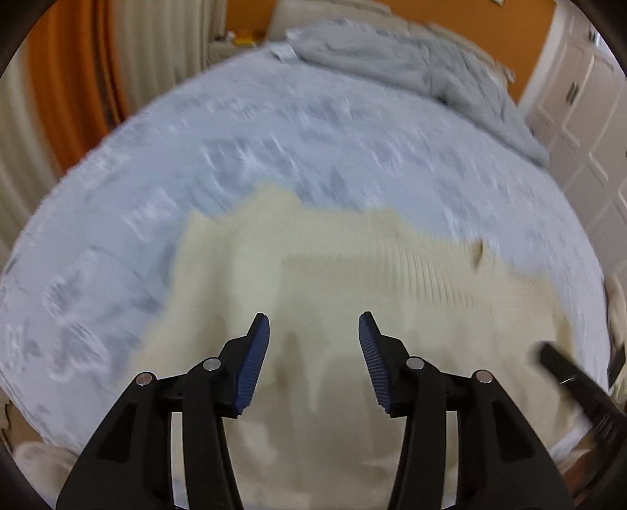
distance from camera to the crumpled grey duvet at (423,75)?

about 29.6 in

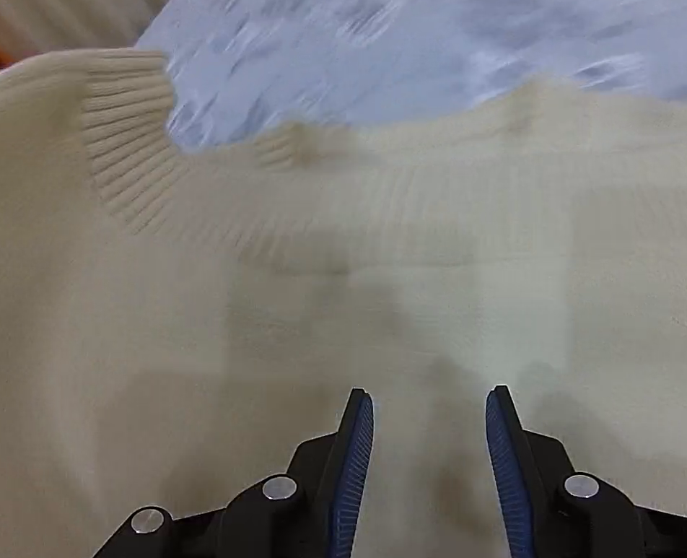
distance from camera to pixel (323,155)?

about 9.9 in

